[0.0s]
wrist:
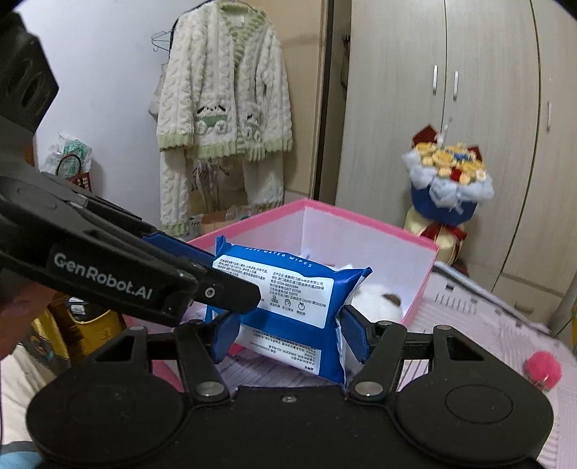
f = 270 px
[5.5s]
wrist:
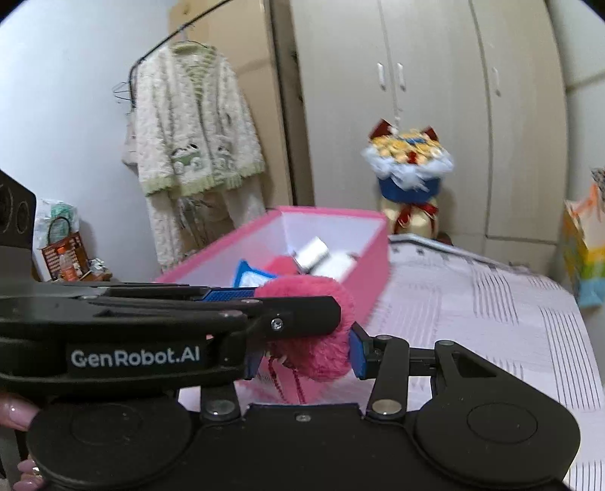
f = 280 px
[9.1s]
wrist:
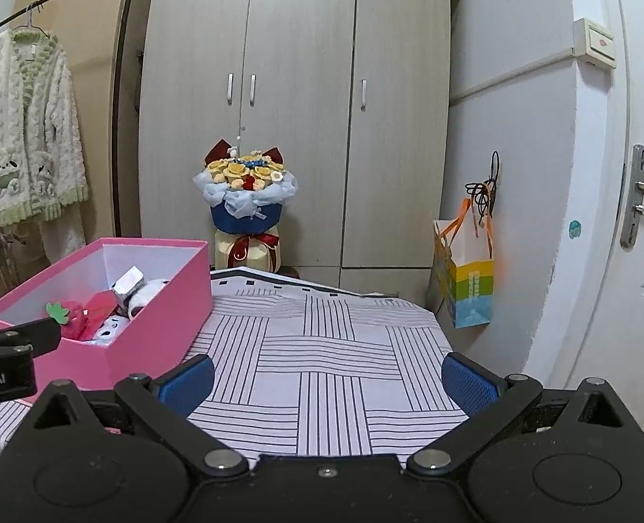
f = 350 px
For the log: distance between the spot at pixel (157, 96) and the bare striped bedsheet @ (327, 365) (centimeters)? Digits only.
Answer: 104.2
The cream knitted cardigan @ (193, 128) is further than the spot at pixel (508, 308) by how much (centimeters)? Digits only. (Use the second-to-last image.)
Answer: 59.5
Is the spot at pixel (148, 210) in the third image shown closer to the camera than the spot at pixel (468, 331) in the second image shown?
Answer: No
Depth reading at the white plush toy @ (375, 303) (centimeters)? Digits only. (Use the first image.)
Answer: 22.5
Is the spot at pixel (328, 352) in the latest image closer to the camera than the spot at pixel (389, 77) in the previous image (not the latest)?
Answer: Yes
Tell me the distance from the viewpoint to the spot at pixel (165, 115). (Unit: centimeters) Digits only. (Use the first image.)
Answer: 74.6
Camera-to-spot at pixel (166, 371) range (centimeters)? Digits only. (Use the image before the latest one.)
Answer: 6.1
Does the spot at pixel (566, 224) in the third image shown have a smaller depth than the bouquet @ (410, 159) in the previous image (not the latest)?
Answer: Yes
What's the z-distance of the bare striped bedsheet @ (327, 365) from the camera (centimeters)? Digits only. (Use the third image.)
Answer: 43.3
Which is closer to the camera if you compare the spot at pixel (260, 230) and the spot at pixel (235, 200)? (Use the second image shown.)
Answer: spot at pixel (260, 230)
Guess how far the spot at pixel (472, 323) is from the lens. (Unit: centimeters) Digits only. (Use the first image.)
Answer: 32.6
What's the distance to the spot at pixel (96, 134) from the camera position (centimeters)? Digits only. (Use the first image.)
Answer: 100.4
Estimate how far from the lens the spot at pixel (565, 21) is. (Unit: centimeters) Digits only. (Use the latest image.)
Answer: 46.3
